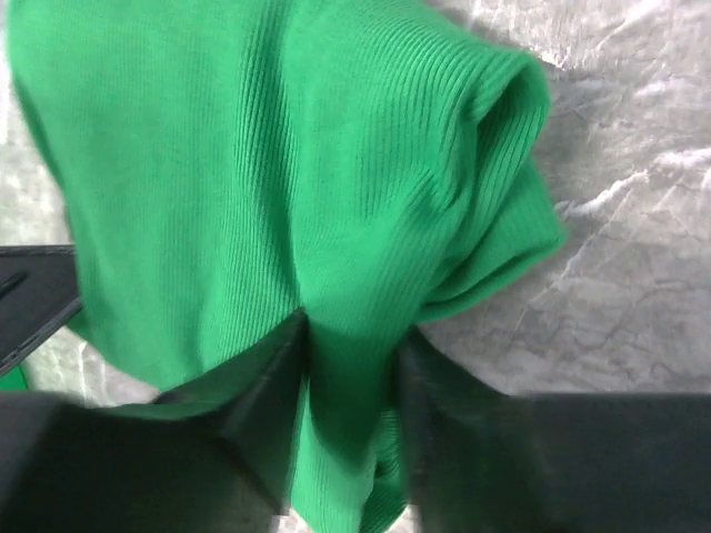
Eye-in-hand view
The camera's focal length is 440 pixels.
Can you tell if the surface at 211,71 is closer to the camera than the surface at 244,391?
no

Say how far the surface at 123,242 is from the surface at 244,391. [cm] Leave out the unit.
11.8

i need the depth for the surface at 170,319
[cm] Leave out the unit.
16.8

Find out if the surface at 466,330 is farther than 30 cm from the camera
no

